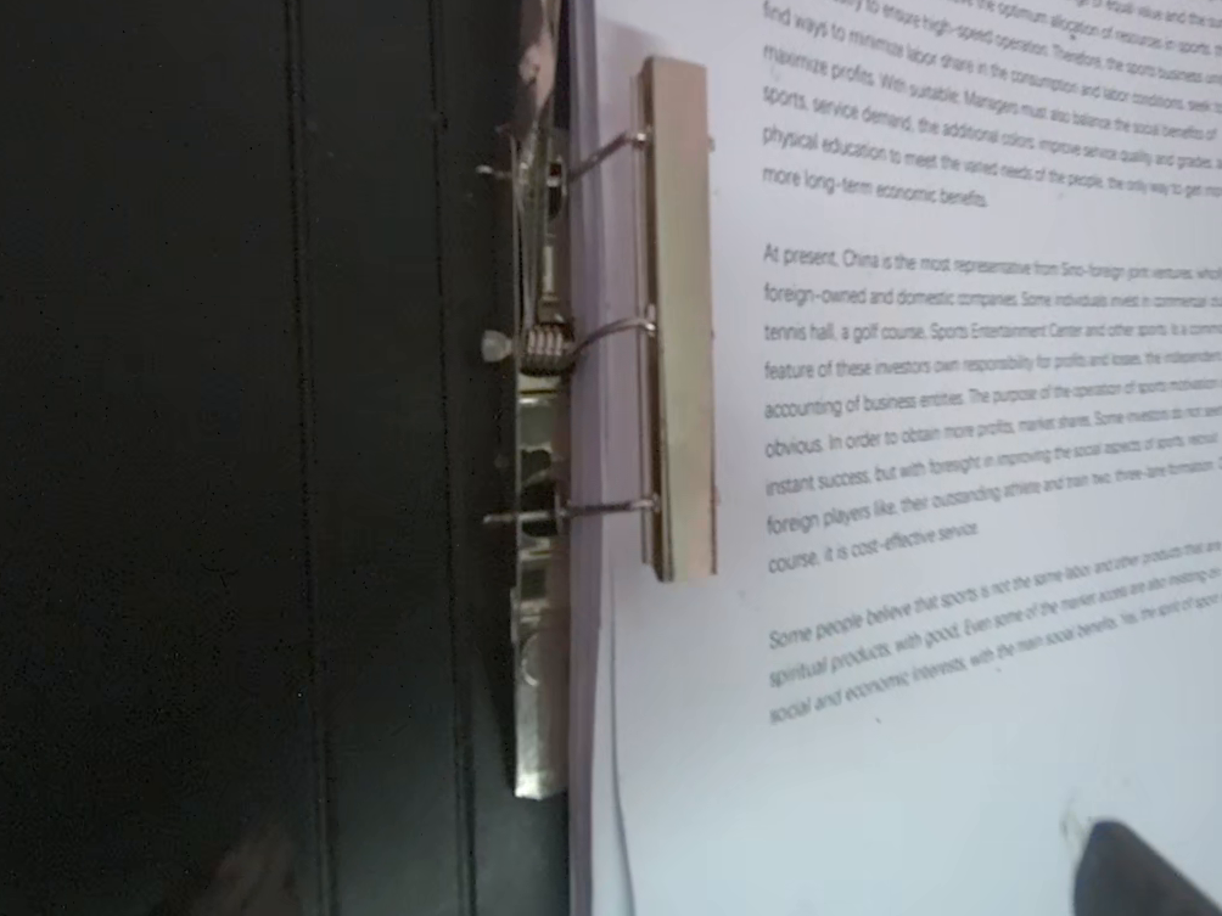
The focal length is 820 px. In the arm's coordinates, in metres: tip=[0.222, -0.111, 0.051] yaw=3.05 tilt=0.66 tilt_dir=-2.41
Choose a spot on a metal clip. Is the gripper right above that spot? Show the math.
Metal clip: pixel (676, 318)
Spot straight below the gripper: (550, 746)
Error right in the picture ≈ 0.014 m
Error up in the picture ≈ 0.063 m
Picture right, in the arm's axes = (cos(yaw), sin(yaw)) = (cos(3.05), sin(3.05)) = (-0.996, 0.091)
Picture up, in the arm's axes = (-sin(yaw), cos(yaw)) = (-0.091, -0.996)
Move = error right · picture right + error up · picture up = 0.014 · (-0.996, 0.091) + 0.063 · (-0.091, -0.996) = (-0.020, -0.061) m
Goal = tip + move = (0.222, -0.111) + (-0.020, -0.061) = (0.202, -0.172) m
Distance to move = √((-0.020)² + (-0.061)²) = 0.064 m
Lined up (within 0.02 m)? 0.064 ≥ 0.02, so no
